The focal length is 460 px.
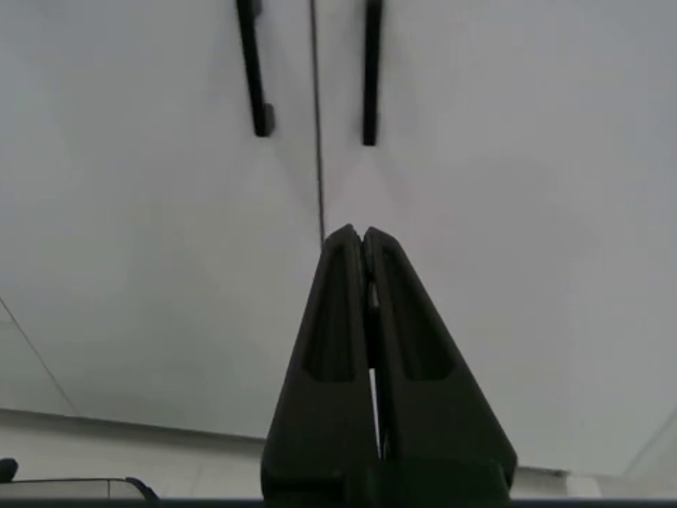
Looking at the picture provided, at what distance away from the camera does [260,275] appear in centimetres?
42.3

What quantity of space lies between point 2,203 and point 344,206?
295mm

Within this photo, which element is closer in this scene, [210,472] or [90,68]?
[90,68]

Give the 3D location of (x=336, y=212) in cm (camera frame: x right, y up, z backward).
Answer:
(-0.3, 3.3, -36.5)

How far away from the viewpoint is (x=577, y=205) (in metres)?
0.335

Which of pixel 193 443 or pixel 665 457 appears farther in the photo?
pixel 193 443

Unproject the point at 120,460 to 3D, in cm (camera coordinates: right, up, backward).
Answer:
(-35.3, -33.4, -72.7)

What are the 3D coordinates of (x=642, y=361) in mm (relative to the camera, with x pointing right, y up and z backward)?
(288, -103, -441)

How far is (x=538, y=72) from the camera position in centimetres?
27.7

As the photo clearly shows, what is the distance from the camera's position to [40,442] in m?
0.745

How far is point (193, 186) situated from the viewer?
36.2 centimetres

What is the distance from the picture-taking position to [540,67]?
0.900 feet

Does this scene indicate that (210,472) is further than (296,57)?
Yes

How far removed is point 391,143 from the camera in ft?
1.026

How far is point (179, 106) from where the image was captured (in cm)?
31.7

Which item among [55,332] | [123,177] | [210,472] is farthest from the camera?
[210,472]

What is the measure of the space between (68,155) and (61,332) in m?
0.240

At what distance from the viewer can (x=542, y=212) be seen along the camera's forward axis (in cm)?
33.9

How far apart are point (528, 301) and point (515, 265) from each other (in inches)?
1.80

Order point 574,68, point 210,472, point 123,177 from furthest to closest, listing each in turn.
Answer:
point 210,472
point 123,177
point 574,68

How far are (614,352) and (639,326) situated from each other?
3.7cm

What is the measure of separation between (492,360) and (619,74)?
28.3 cm

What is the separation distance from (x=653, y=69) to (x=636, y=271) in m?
0.167
